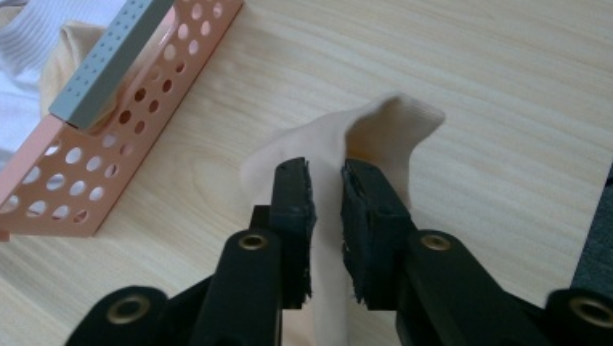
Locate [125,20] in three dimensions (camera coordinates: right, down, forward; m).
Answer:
(-0.079, -0.067, 0.147)

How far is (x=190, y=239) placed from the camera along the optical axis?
204 millimetres

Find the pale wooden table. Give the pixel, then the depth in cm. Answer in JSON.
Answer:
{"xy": [475, 63], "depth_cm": 21.5}

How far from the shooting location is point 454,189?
0.20m

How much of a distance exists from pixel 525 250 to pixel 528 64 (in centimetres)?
11.0

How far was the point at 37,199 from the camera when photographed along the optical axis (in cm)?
15.7

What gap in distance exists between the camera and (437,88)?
0.699ft

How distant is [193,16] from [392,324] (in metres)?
0.21

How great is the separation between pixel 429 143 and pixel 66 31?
19.3 cm

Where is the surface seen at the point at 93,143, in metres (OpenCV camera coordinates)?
(-0.108, -0.015, 0.172)

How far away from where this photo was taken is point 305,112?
0.22 m

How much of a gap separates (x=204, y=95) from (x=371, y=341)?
0.18 meters

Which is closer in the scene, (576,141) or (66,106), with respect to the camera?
(66,106)

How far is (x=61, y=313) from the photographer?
20.1 cm

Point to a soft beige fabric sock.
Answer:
(373, 135)

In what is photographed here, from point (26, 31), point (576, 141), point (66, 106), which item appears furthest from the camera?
point (26, 31)

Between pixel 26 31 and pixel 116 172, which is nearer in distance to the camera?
pixel 116 172

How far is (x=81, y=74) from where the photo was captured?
0.465ft

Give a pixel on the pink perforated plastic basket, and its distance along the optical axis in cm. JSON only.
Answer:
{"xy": [124, 135], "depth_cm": 19.1}

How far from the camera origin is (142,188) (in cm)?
21.5
